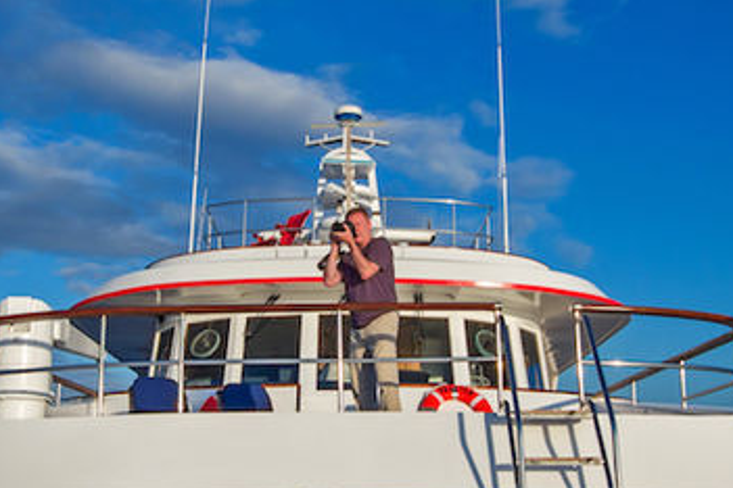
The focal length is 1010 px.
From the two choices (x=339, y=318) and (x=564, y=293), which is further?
(x=564, y=293)

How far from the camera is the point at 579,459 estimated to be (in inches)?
195

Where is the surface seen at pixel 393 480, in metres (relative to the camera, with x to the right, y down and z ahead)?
(0.13, 1.18, 4.92)

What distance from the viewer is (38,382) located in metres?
5.76

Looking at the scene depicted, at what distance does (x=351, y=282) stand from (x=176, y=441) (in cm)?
167

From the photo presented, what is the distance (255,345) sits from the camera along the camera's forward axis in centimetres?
746

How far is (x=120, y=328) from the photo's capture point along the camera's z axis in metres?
8.50

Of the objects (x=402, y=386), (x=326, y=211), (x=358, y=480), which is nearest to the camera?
(x=358, y=480)

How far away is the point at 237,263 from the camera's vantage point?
732cm

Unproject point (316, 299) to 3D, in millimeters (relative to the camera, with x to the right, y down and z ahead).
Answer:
(-391, 437, 7666)

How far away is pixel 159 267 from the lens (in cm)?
764

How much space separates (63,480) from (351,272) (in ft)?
7.03

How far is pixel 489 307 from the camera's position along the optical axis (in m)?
5.17

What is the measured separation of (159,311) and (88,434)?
2.48 feet

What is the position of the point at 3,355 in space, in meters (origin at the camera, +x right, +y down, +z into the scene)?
(-2.13, 0.66, 5.75)

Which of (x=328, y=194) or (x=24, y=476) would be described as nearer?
(x=24, y=476)

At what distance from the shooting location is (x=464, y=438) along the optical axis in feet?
16.4

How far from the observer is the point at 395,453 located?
16.2 ft

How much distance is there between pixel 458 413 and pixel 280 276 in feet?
8.06

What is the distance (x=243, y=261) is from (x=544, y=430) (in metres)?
2.91

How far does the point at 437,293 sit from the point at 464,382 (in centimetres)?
80

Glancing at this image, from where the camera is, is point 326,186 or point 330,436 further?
point 326,186

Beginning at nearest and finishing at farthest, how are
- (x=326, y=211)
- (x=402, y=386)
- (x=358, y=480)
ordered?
1. (x=358, y=480)
2. (x=402, y=386)
3. (x=326, y=211)
